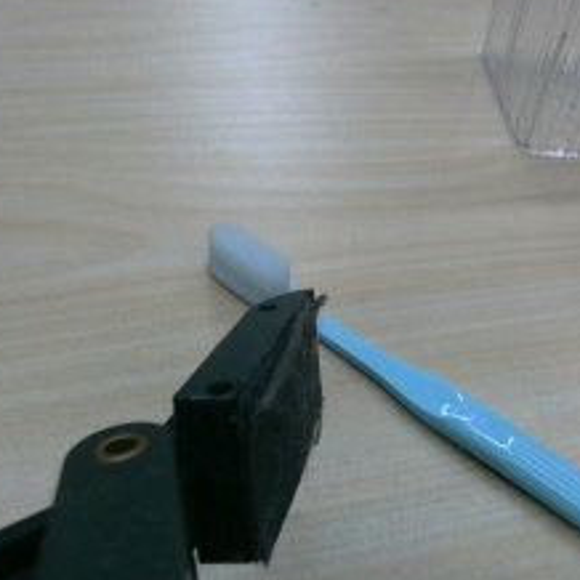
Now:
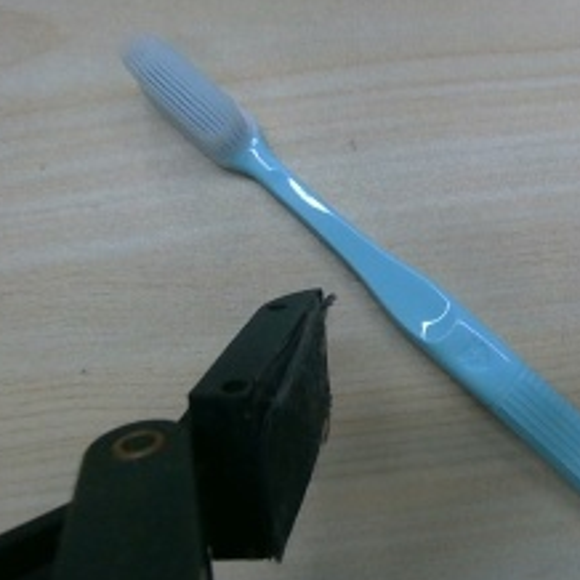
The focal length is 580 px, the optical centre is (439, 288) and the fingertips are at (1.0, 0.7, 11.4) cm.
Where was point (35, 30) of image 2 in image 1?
[128, 240]
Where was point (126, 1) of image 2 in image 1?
[199, 219]
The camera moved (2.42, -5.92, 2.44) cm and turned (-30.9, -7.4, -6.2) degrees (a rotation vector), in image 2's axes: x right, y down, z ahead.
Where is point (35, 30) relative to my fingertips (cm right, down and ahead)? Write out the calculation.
Match in image 1: (128, 240)
Lens distortion: small
Without the rotation = (128, 240) rotated by (30.9, 7.4, 6.2) degrees = (187, -150)
Shift in y = -150 - 30 = -180 px
Pixels from centre = -150 - 288 = -438 px
Depth = (focal length * move down - pixels from centre * move ahead) / shift = (580 * (-5.92) - (-438) * 2.44) / (-180) = (-3433.6 - (-1068.72)) / (-180) = -2364.88 / (-180) = 13.1 cm
Right of the camera = (x - centre x) * depth / focal length = (35 - 439) * 13.1 / 580 = -9.1 cm
Down from the camera = (y - centre y) * depth / focal length = (30 - 288) * 13.1 / 580 = -5.8 cm
From the fingertips = (right, down, depth) - fingertips = (-9.1, -5.8, 13.1) - (1.0, 0.7, 11.4) = (-10.1, -6.5, 1.7) cm
Is that point where the fingertips would close? no
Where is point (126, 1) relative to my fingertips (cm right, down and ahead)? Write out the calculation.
Match in image 1: (199, 219)
Lens distortion: small
Without the rotation = (199, 219) rotated by (30.9, 7.4, 6.2) degrees = (264, -176)
Shift in y = -176 - 1 = -177 px
Pixels from centre = -176 - 288 = -464 px
Depth = (focal length * move down - pixels from centre * move ahead) / shift = (580 * (-5.92) - (-464) * 2.44) / (-177) = (-3433.6 - (-1132.16)) / (-177) = -2301.44 / (-177) = 13.0 cm
Right of the camera = (x - centre x) * depth / focal length = (126 - 439) * 13.0 / 580 = -7.0 cm
Down from the camera = (y - centre y) * depth / focal length = (1 - 288) * 13.0 / 580 = -6.4 cm
From the fingertips = (right, down, depth) - fingertips = (-7.0, -6.4, 13.0) - (1.0, 0.7, 11.4) = (-8.0, -7.1, 1.6) cm
Is that point where the fingertips would close? no
